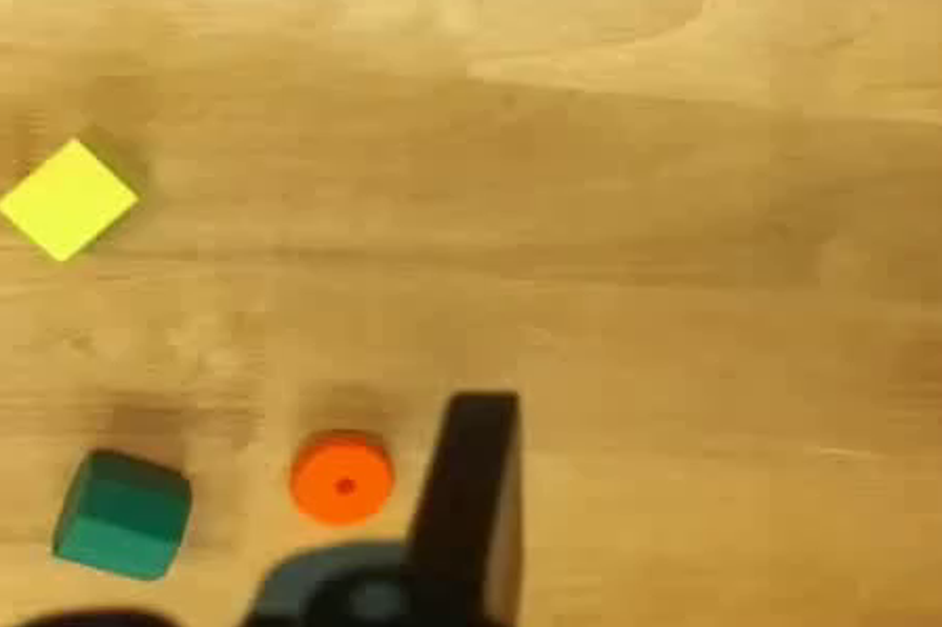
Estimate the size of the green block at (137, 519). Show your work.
Actual span ≈ 4.2 cm
Edge pixels: (66, 499), (183, 532)
Span in the image = √((183 − 66)² + (532 − 499)²) = 122 px
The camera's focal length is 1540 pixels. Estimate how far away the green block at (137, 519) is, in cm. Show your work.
Distance = focal length × actual span ÷ span in the image = 1540 × 4.2 ÷ 122 = 53.0 cm
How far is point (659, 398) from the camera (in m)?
0.626
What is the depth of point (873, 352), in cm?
64.5
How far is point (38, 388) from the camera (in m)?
0.554
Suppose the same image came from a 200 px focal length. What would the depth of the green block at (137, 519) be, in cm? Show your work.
Distance = focal length × actual span ÷ span in the image = 200 × 4.2 ÷ 122 = 6.9 cm
